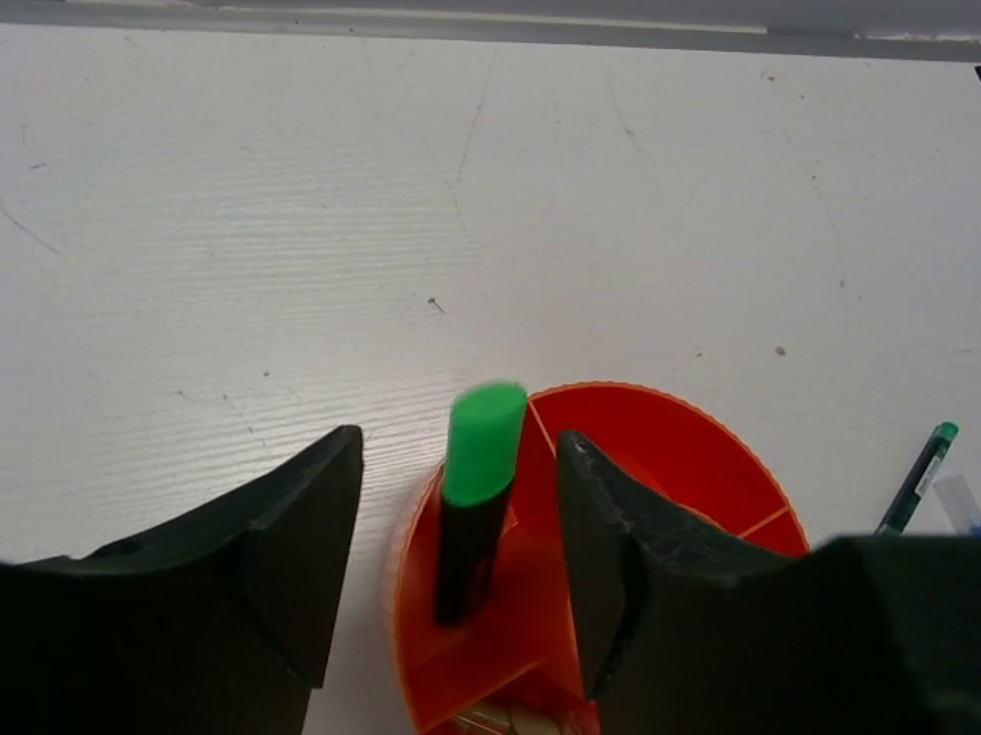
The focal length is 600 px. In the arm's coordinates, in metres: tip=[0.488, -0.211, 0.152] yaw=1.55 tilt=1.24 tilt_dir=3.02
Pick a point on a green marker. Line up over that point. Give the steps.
Green marker: at (479, 487)
Where the gripper would land: (448, 448)
Gap right in the image ≈ 0.010 m
Gap up in the image ≈ -0.009 m
Image right, in the arm's axes = (cos(yaw), sin(yaw)) = (cos(1.55), sin(1.55)) = (0.021, 1.000)
Image up, in the arm's axes = (-sin(yaw), cos(yaw)) = (-1.000, 0.021)
Move = gap right × image right + gap up × image up = 0.010 × (0.021, 1.000) + (-0.009) × (-1.000, 0.021) = (0.009, 0.010) m
Target = tip + move = (0.488, -0.211) + (0.009, 0.010) = (0.497, -0.201) m
Distance to move = √(0.009² + 0.010²) = 0.013 m
Lined up to begin with (within 0.02 m)? 0.013 < 0.02, so yes
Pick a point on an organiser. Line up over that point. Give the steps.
Organiser: at (682, 460)
Where the gripper would land: (448, 448)
Gap right in the image ≈ 0.104 m
Gap up in the image ≈ 0.012 m
Image right, in the arm's axes = (cos(yaw), sin(yaw)) = (cos(1.55), sin(1.55)) = (0.021, 1.000)
Image up, in the arm's axes = (-sin(yaw), cos(yaw)) = (-1.000, 0.021)
Move = gap right × image right + gap up × image up = 0.104 × (0.021, 1.000) + 0.012 × (-1.000, 0.021) = (-0.010, 0.104) m
Target = tip + move = (0.488, -0.211) + (-0.010, 0.104) = (0.478, -0.107) m
Distance to move = √((-0.010)² + 0.104²) = 0.104 m
Lined up to begin with (within 0.02 m)? 0.104 ≥ 0.02, so no
